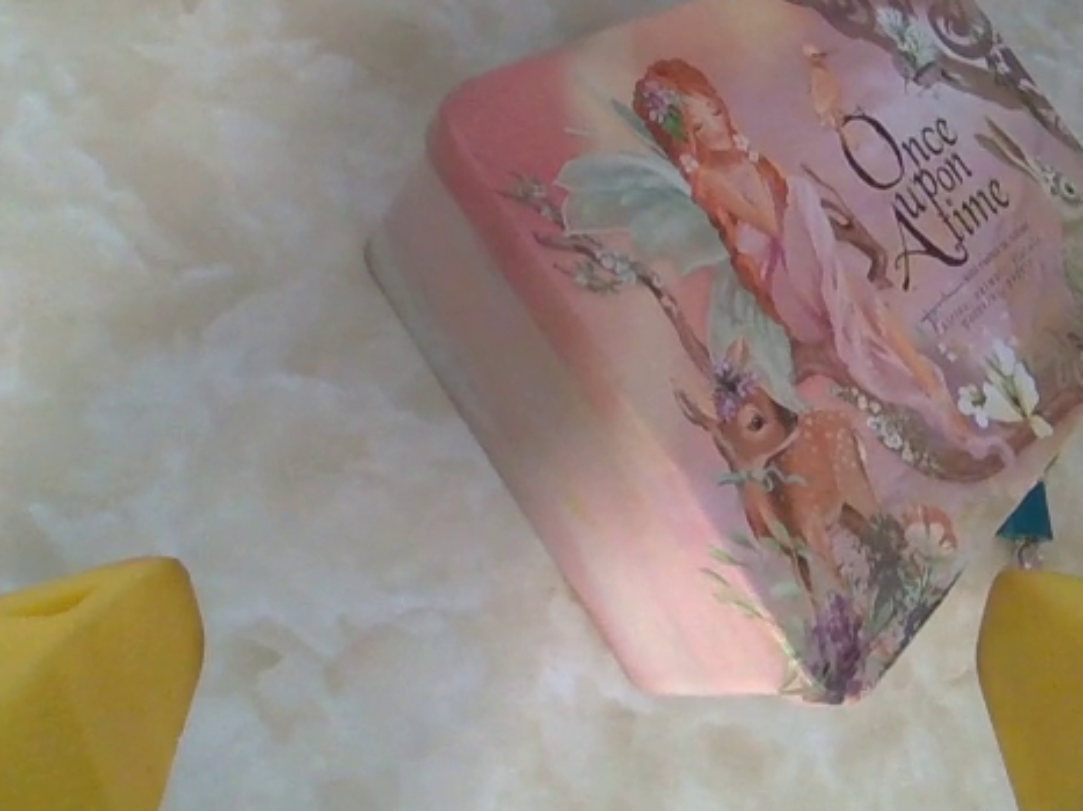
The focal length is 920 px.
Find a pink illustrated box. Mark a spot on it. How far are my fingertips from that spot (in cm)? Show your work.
Where the fingertips would meet: at (590, 611), depth ≈ 9.4 cm
Pink illustrated box: at (771, 283), depth ≈ 24.9 cm
Ahead = object depth - fingertip depth = 24.9 - 9.4 = 15.5 cm
Right of the fingertips ≈ 5.0 cm
Down from the fingertips ≈ -3.3 cm
Distance = sqrt(ahead^2 + right^2 + down^2) = sqrt(15.5^2 + 5.0^2 + (-3.3)^2) = 16.6 cm
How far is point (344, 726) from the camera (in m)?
0.24
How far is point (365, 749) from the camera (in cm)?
23.8
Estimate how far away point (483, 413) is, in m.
0.27
